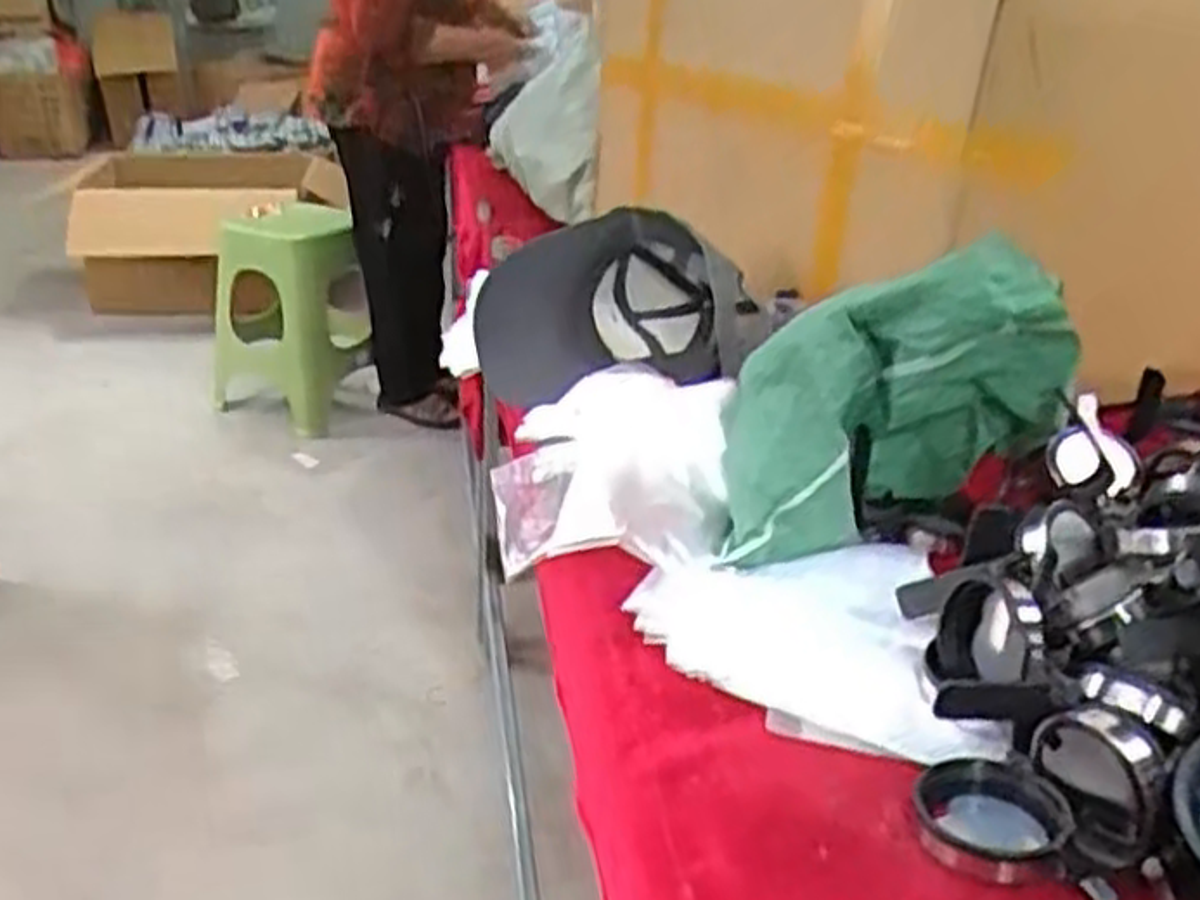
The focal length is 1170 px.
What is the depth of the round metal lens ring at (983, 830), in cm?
56.9
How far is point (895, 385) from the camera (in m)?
0.722
